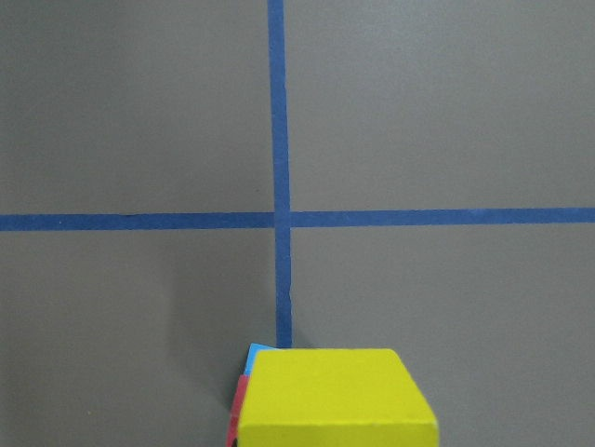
**What is the distance between the camera and the point at x=505, y=142?**
Along the camera's viewing axis, the point at x=505, y=142 is 281 mm out.

**Under 130 mm from the camera, the point at x=432, y=379? Reply YES or NO.**
NO.

**Quick check: how far is the point at x=395, y=221 from the point at x=505, y=142?**
The segment joining the point at x=395, y=221 and the point at x=505, y=142 has a length of 89 mm.

**Find the distance between the point at x=342, y=310 and the camera.**
The z-distance from the camera to the point at x=342, y=310 is 278 mm.

**Camera distance of the point at x=154, y=47?**
Along the camera's viewing axis, the point at x=154, y=47 is 269 mm out.

**Estimate depth: the point at x=508, y=98.**
The z-distance from the camera to the point at x=508, y=98 is 281 mm.

**Q: distance between the point at x=508, y=98 and the point at x=342, y=310?**
A straight line from the point at x=508, y=98 to the point at x=342, y=310 would be 175 mm long.

**Please tell me the depth of the point at x=546, y=170 as seen from the camera.**
The point at x=546, y=170 is at a depth of 283 mm.

